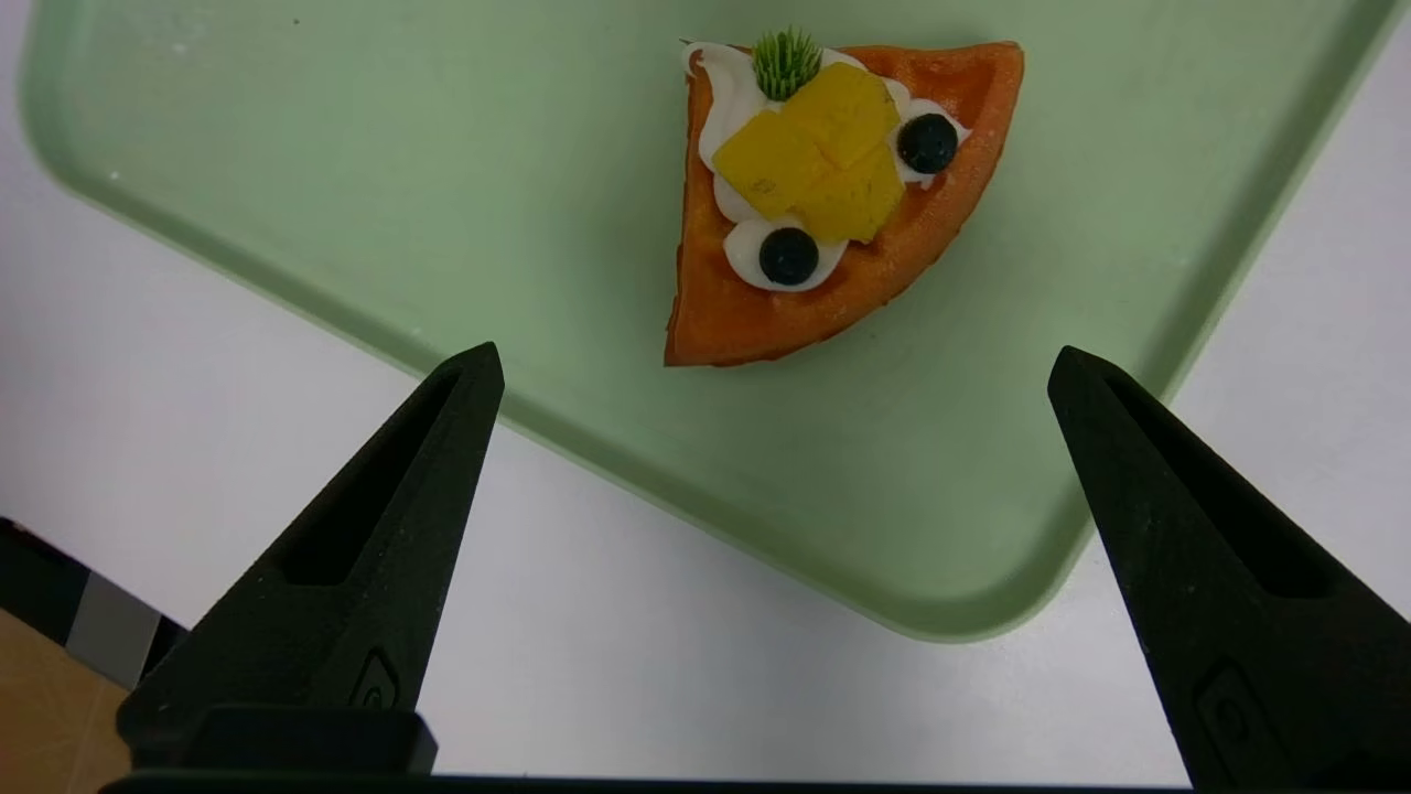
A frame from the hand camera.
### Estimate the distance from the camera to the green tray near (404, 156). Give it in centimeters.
23.2 centimeters

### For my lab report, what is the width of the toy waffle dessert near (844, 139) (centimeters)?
6.8 centimeters

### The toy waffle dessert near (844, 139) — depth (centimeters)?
15.1 centimeters

